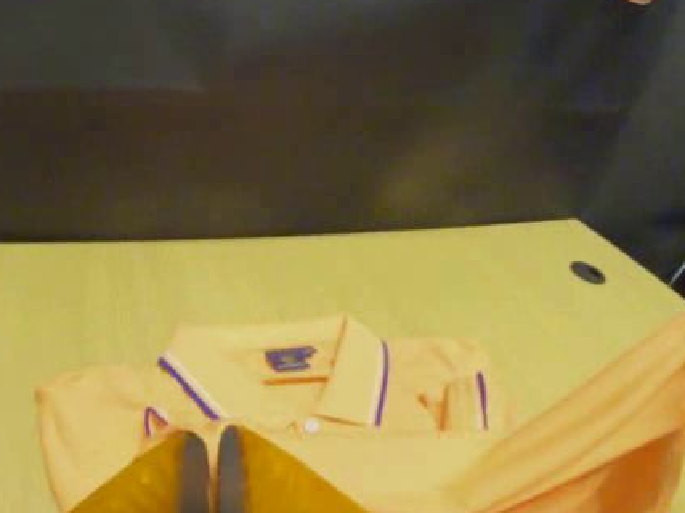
Camera-to-spot at x=602, y=342 range?
A) 21 inches B) 7 inches C) 12 inches
A
What's the depth of the spot at x=241, y=345 in this frame?
A) 33 inches B) 16 inches C) 144 inches D) 69 inches
B
Can you see whether the spot at x=448, y=16 or the spot at x=28, y=441 is farther from the camera?
A) the spot at x=28, y=441 B) the spot at x=448, y=16
B
how far is the spot at x=324, y=193 from the spot at x=241, y=345 in real life
A) 9 inches B) 5 inches C) 2 inches D) 1 inch
A
